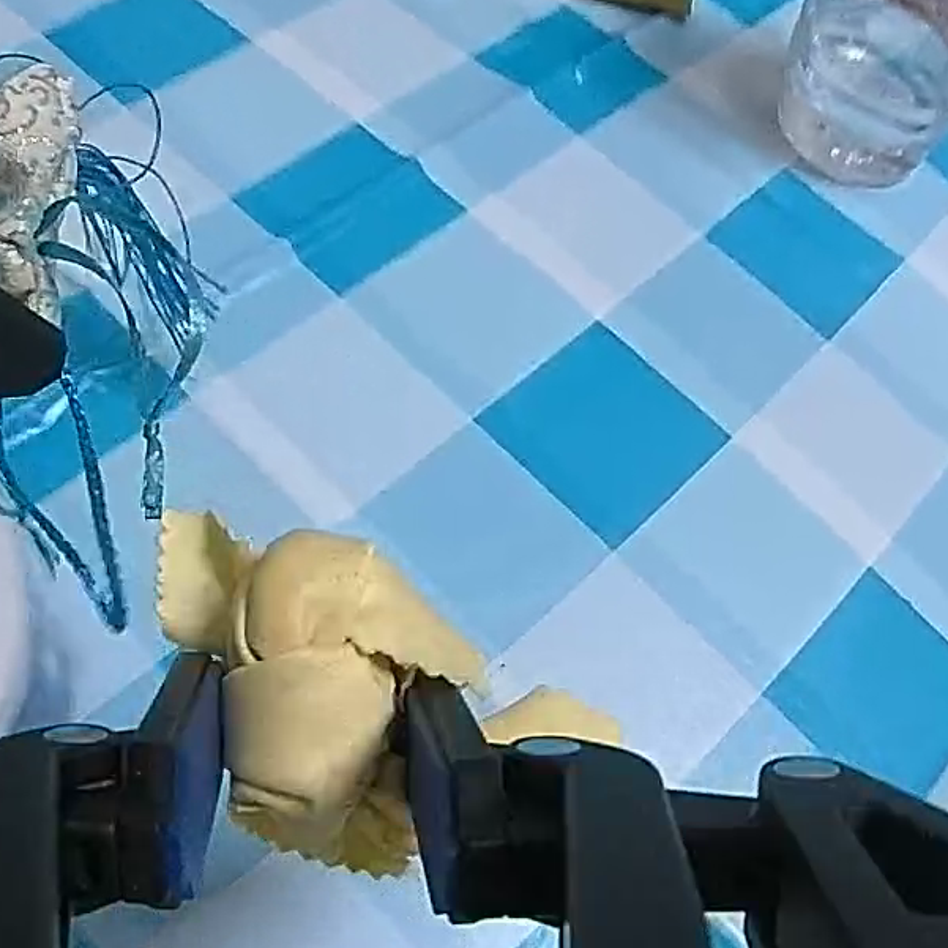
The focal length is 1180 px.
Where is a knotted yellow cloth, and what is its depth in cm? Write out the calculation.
Position in the image: (316, 628)
Edges: (248, 828), (345, 536)
Apparent size = sqrt((345 - 248)**2 + (828 - 536)**2) = 308 px
Physical size ~ 3.8 cm
Distance from the camera = focal length * physical size / apparent size = 1180 * 3.8 / 308 = 14.6 cm
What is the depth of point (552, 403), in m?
0.338
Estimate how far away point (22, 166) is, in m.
0.201
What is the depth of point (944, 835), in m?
0.077
